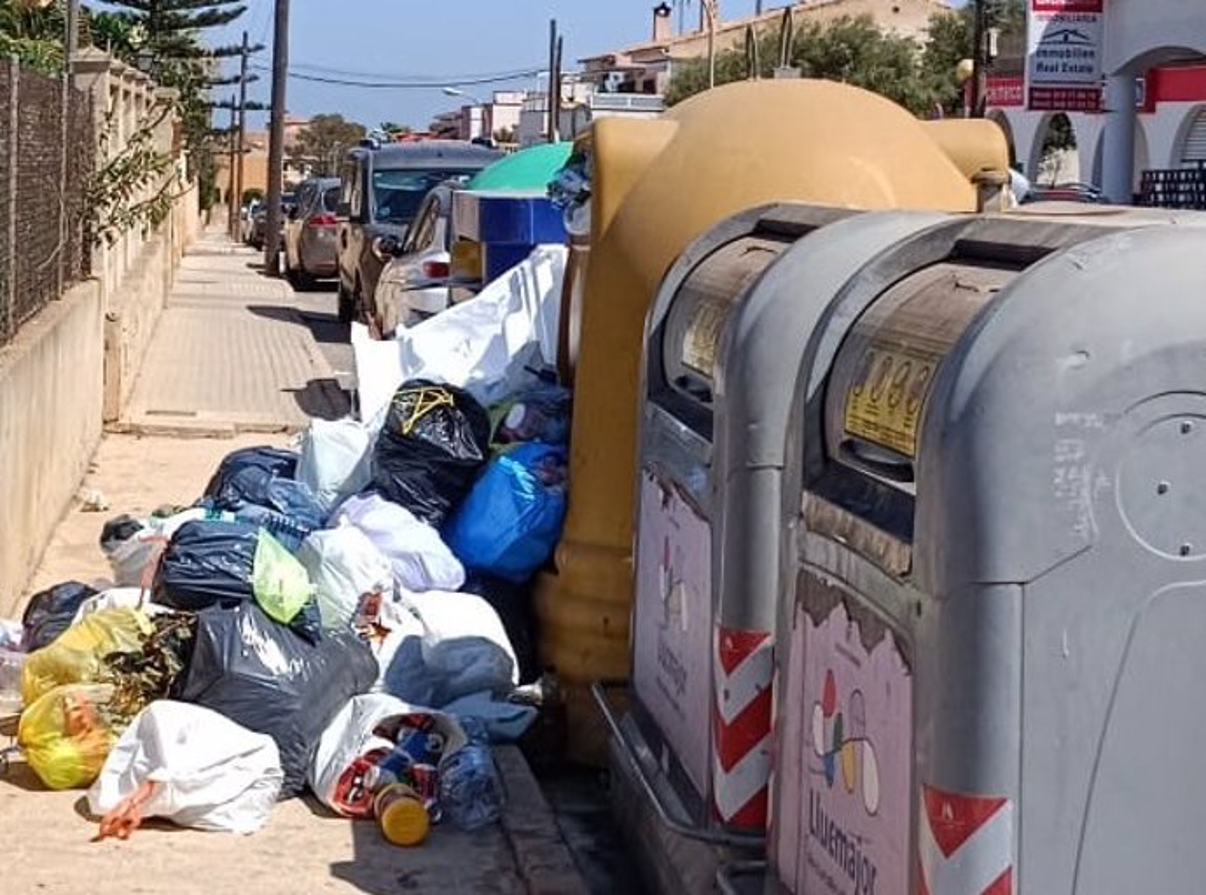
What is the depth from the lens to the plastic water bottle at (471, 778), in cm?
599.2
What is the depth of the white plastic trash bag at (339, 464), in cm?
818.0
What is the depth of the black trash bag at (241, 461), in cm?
847.7
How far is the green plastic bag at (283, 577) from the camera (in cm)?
651.2
